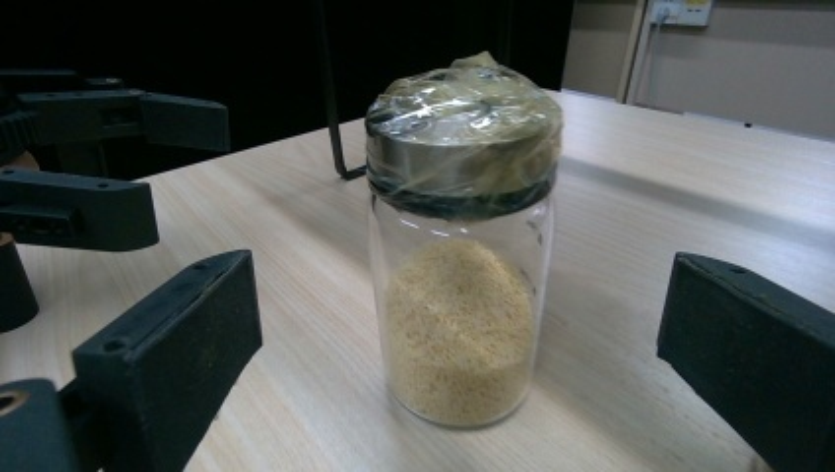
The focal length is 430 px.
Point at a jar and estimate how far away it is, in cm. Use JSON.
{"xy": [461, 122], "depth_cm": 10.4}
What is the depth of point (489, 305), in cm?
12.6
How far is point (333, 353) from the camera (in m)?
0.187
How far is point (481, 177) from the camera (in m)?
0.104
